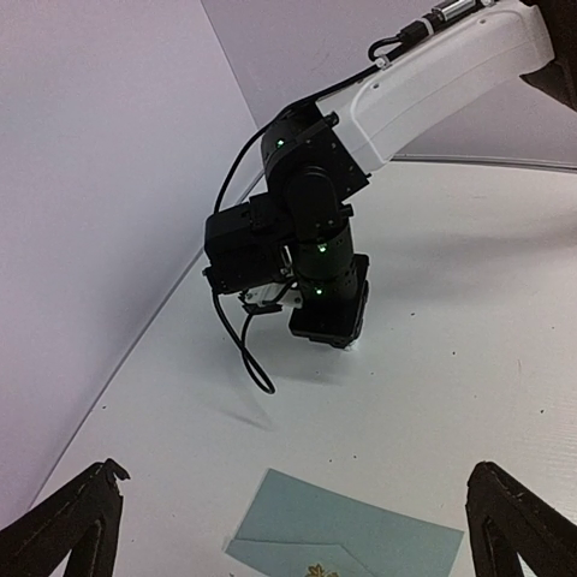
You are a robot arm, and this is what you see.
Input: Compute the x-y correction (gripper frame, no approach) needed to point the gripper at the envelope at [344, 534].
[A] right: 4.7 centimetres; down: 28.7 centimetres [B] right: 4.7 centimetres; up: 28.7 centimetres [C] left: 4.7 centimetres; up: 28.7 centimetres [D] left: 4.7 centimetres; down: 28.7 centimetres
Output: A
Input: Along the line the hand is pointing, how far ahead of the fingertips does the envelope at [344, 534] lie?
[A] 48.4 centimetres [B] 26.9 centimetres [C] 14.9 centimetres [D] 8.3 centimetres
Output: C
